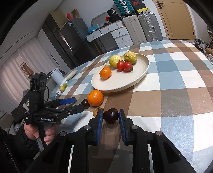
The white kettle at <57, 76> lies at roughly 37 inches from the camera.
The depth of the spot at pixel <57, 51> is 87 inches.
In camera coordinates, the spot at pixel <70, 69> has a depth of 110 inches.
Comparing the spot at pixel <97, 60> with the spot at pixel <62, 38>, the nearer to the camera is the spot at pixel <97, 60>.
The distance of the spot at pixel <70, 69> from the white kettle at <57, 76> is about 83 inches.
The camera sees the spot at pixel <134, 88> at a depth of 8 inches.
